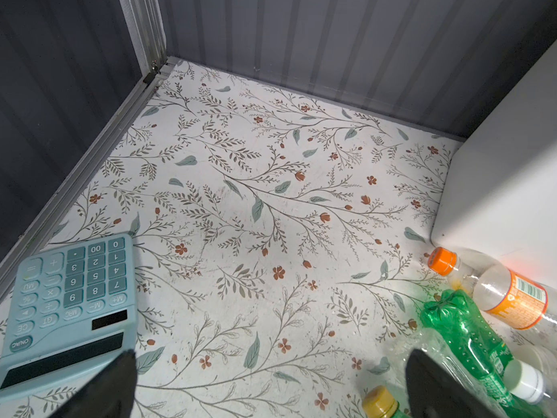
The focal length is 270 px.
Query: Okay, pixel (359, 397) versus pixel (20, 367): which one's closer to the camera?
Result: pixel (20, 367)
Query: Can you estimate how far pixel (129, 261) is from pixel (20, 367)? (Unit: millimeters) No need to be exact.
Result: about 122 millimetres
Query: Can you tell how far pixel (498, 365) is from the camera? (Unit: millimeters) No need to be exact.
Result: about 300 millimetres
Query: Pixel (129, 261) is how far from the camera? (Unit: millimeters) No need to be exact.
Result: about 308 millimetres
Query: I'd like the distance from the camera to pixel (479, 1). (Unit: millimeters) No need to be exact.
Result: about 384 millimetres
Query: How do pixel (200, 336) and pixel (279, 181) compare, which is closer to the camera?
Result: pixel (200, 336)
Query: In three-dimensional space, how far apart are pixel (498, 365) and pixel (479, 1)? (Unit: millimeters) No need to be exact.
Result: about 434 millimetres
